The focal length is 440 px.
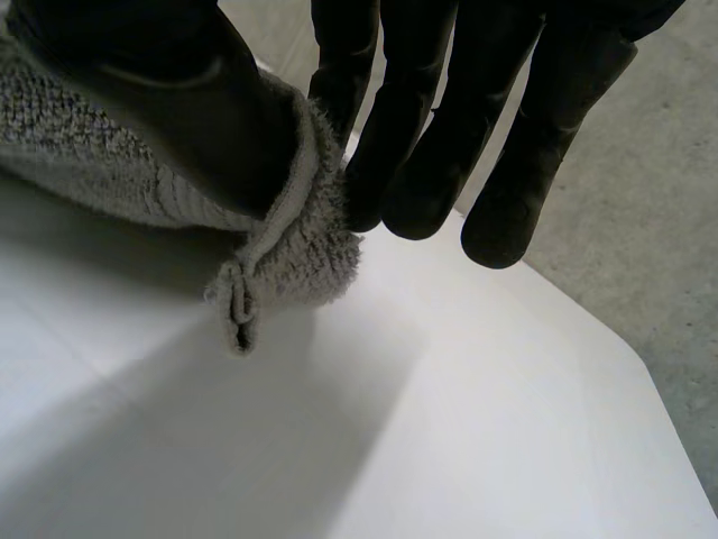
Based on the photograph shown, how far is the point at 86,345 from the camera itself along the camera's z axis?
0.507ft

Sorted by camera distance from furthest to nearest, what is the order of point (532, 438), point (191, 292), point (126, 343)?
point (532, 438)
point (191, 292)
point (126, 343)

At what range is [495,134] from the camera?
58.2cm

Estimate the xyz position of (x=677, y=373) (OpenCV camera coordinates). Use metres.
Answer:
(0.430, 0.144, 0.585)

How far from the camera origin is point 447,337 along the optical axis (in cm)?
30.5

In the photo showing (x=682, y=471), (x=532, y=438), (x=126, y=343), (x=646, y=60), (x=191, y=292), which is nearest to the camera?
(x=126, y=343)

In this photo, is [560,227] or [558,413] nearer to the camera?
[558,413]

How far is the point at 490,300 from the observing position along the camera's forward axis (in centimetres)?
41.0

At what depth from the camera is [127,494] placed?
5.02 inches

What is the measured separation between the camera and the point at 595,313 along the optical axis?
23.68 inches

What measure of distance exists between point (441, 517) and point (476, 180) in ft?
1.632

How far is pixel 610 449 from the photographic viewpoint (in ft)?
1.042

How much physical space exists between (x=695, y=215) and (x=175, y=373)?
607 millimetres

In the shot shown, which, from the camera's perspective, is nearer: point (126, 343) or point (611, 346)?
point (126, 343)

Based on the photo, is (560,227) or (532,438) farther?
(560,227)

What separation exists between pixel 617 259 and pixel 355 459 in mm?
528

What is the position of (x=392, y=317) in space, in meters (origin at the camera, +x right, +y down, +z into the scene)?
(0.024, 0.033, 0.284)

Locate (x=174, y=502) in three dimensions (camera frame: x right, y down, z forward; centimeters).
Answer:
(-5.5, 7.2, 13.3)

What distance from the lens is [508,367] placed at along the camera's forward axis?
1.057ft

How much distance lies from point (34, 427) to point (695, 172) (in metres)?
0.647

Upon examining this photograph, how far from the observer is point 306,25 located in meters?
0.634

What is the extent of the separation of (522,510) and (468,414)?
5.3 cm

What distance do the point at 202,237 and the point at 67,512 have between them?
5.71 inches
